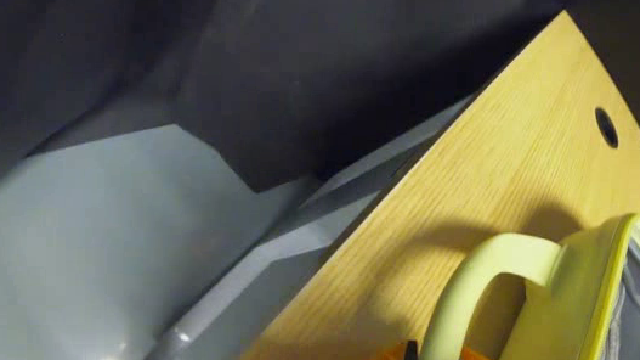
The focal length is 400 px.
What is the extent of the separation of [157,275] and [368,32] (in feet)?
2.35

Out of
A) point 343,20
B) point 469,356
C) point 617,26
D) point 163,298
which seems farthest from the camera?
point 163,298

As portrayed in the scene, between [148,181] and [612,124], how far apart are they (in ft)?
3.03

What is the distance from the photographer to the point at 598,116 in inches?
13.99

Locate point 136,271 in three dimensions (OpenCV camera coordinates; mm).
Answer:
(-434, 225, 802)

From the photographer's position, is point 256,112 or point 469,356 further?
point 256,112

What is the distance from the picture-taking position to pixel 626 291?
197 millimetres

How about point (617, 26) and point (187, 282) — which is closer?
point (617, 26)

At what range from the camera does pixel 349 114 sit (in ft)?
2.19

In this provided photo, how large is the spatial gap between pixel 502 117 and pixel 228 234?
779 millimetres

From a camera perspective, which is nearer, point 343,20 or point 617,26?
point 617,26

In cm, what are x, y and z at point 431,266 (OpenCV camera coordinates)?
(5.1, 4.6, 17.1)

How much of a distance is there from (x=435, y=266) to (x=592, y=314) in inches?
3.03

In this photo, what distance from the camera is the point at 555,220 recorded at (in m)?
0.24

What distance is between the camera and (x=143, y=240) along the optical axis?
0.83m

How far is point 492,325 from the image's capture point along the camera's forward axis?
0.18 meters

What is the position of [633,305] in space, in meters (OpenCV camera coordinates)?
(0.215, 0.106, 0.196)

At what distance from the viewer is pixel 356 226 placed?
0.16 metres

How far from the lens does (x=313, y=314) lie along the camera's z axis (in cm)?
13.9

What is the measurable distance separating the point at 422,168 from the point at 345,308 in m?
0.09

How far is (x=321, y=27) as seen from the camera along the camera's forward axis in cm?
53.2

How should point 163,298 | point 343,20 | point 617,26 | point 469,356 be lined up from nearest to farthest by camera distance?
point 469,356 → point 617,26 → point 343,20 → point 163,298

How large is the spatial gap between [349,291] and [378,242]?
0.091 ft
